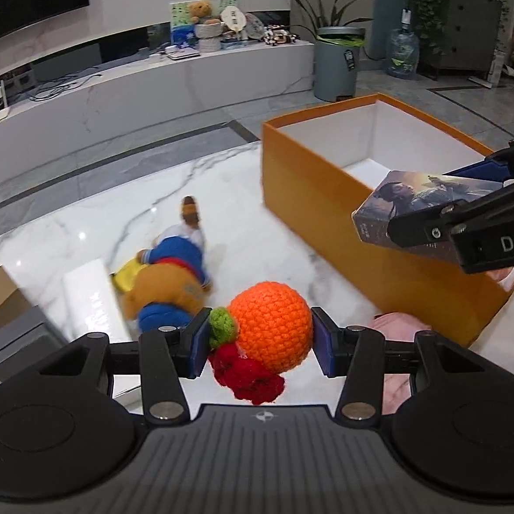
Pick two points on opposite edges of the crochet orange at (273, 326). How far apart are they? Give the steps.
True span ≈ 3.0 cm
Opposite edges: (238, 347), (308, 306)
Apparent span = √((308 − 238)² + (347 − 306)²) = 81 px
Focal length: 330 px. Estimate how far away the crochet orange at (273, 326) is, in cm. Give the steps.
Distance from the camera = focal length × true span / apparent span = 330 × 3.0 / 81 = 12.2 cm
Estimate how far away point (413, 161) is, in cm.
42.0
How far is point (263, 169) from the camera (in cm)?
36.1
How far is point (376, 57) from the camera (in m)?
2.213
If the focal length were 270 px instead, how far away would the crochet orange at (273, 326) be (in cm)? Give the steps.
Distance from the camera = focal length × true span / apparent span = 270 × 3.0 / 81 = 10.0 cm
